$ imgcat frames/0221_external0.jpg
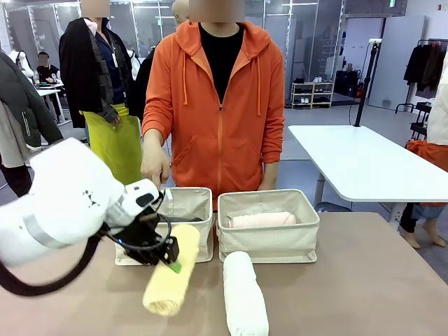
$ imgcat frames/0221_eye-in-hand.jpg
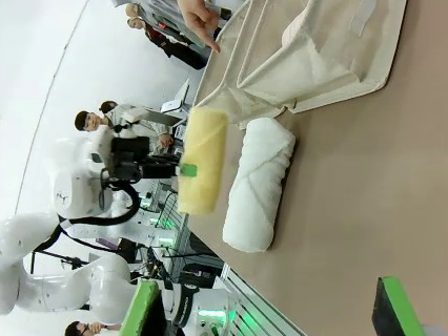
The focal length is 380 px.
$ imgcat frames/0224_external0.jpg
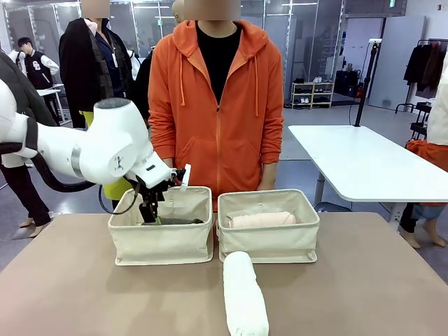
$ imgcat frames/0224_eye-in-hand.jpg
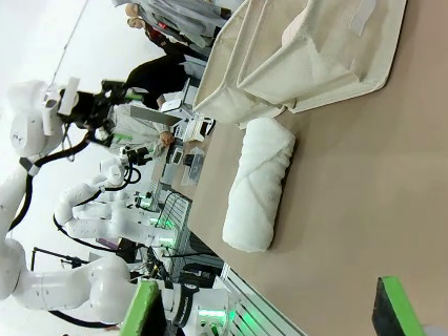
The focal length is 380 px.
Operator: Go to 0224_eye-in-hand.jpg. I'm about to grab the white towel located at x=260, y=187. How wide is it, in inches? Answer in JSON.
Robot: {"result_in": 3.2}
